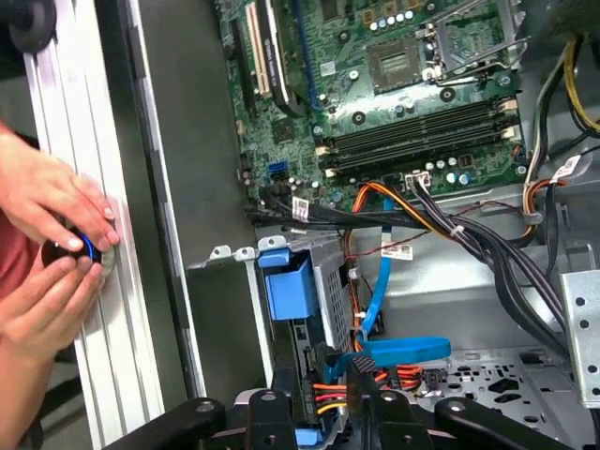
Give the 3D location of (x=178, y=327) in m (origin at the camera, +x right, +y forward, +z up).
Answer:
(-0.071, 0.220, -0.058)

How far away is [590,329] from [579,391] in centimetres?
2.9

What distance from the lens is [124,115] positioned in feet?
0.726

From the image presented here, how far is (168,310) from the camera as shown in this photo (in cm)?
21.7

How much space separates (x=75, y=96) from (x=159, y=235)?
357 millimetres

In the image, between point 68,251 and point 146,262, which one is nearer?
point 146,262

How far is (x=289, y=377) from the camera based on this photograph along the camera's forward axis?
135 millimetres

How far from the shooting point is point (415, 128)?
31.2cm

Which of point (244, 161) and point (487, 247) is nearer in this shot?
point (487, 247)

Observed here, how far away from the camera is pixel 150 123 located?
22.3 centimetres

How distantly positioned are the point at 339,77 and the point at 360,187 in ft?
0.352

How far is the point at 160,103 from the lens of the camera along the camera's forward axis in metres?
0.236

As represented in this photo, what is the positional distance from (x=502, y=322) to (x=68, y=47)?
0.576 metres

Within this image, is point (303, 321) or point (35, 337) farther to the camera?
point (35, 337)

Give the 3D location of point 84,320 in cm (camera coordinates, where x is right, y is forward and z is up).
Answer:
(-27.4, 47.5, -11.7)

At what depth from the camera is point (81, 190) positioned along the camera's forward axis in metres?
0.432

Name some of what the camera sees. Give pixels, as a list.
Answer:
- blue ring (82, 247)

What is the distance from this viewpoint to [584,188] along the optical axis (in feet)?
0.632
